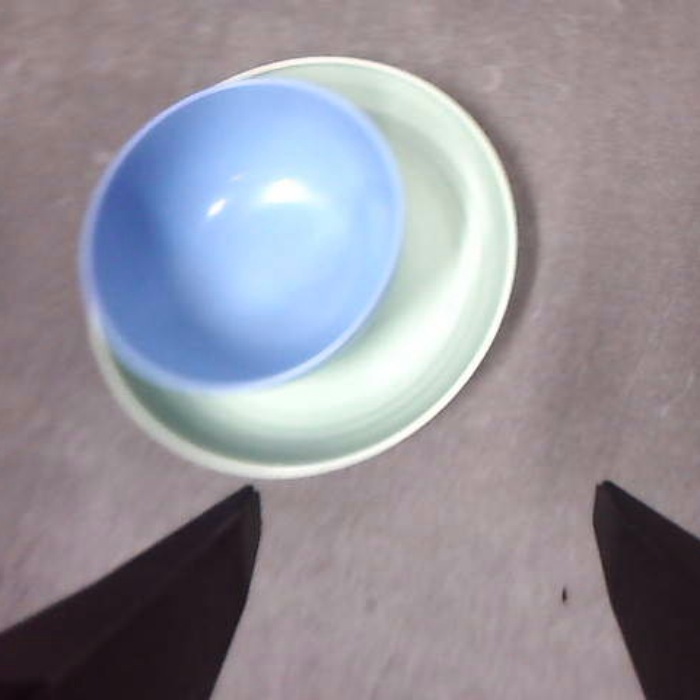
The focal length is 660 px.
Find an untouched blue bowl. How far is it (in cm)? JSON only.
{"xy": [242, 232], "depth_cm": 33.7}
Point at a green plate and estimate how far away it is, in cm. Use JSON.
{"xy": [317, 423], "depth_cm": 30.2}
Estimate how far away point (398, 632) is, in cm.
27.8
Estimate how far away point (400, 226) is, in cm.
27.7
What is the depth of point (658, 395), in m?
0.290
